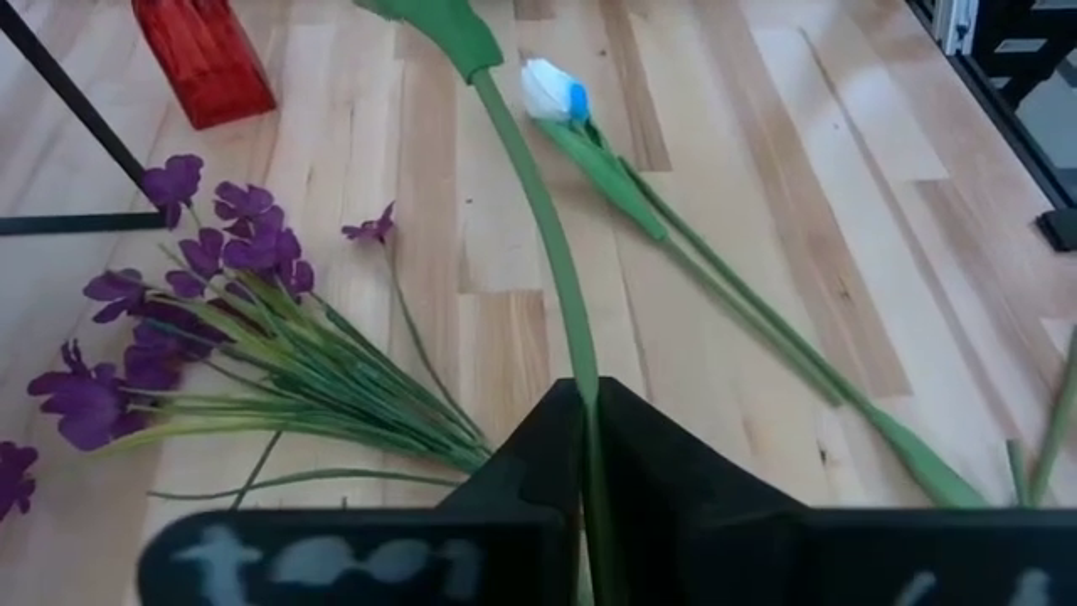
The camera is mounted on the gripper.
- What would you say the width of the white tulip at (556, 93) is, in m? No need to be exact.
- About 0.04 metres
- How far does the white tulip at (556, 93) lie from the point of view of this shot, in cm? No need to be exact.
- About 32 centimetres
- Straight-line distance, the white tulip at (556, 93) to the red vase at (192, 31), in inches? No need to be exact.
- About 8 inches
